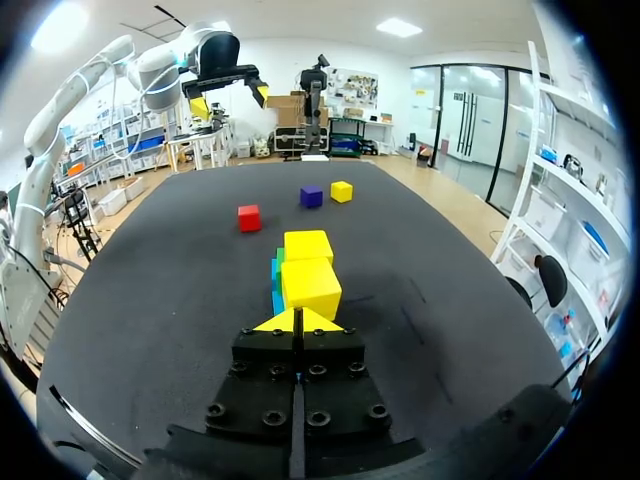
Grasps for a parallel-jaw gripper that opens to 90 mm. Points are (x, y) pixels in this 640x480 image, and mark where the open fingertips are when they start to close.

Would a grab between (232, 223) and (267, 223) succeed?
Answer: Yes

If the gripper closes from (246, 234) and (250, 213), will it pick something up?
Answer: Yes

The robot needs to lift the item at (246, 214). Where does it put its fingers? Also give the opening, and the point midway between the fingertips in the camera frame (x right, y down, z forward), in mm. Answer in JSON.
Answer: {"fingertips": [[233, 224], [266, 220]], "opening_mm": 52, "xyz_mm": [-86, -16, 319]}

